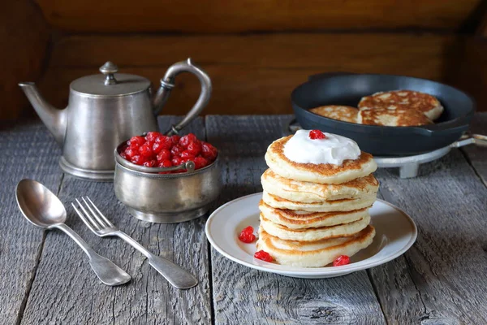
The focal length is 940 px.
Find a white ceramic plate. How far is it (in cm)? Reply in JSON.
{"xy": [367, 257], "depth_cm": 94.4}
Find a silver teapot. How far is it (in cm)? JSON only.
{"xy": [109, 115], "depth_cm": 112.2}
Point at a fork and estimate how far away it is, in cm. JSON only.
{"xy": [154, 260], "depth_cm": 94.5}
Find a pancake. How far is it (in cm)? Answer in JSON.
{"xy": [313, 249], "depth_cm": 90.6}
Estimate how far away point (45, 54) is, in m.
1.628
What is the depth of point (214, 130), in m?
1.336
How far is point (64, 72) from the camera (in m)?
1.683
